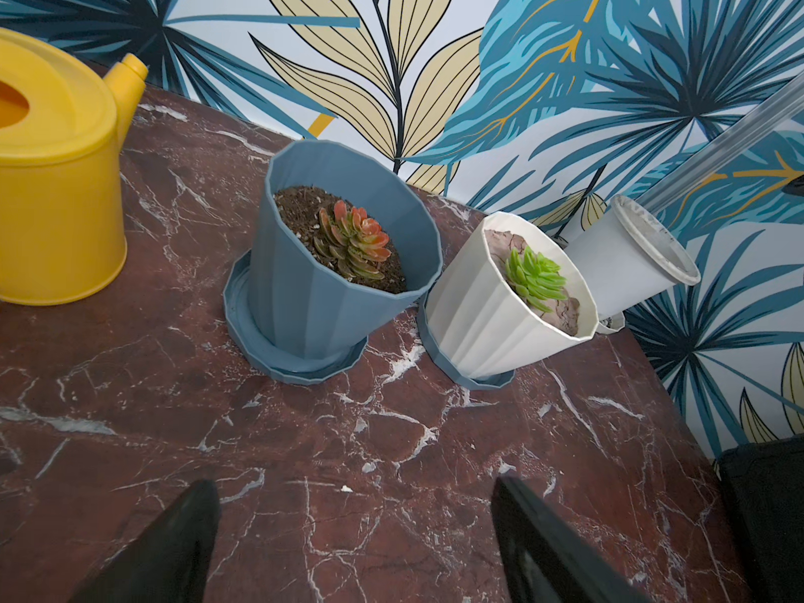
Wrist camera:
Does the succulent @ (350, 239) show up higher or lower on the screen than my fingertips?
Higher.
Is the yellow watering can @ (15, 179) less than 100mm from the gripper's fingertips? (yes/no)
No.
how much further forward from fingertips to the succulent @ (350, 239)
174mm.
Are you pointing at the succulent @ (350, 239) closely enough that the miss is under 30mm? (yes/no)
Yes.
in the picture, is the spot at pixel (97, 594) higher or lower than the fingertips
Lower.
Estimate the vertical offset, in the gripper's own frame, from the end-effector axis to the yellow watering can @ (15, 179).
Up: 64mm.
